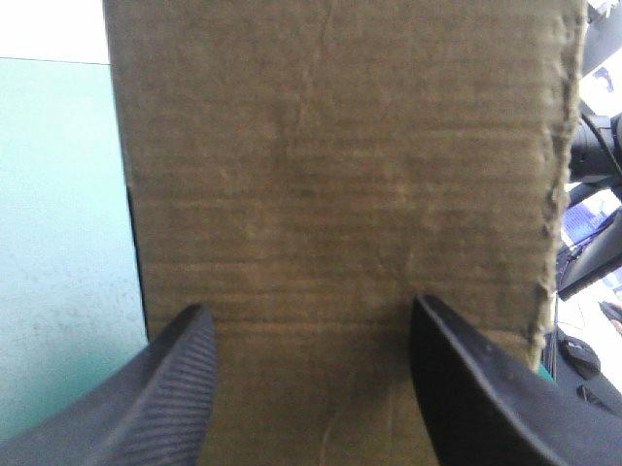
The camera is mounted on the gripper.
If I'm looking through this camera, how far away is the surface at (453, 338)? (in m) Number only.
0.094

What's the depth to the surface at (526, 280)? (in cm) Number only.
12.0

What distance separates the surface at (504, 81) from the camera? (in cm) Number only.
11.1

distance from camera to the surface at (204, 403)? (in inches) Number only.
4.3

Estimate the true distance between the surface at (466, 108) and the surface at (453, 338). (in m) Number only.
0.053

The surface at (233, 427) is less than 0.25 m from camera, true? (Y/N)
Y

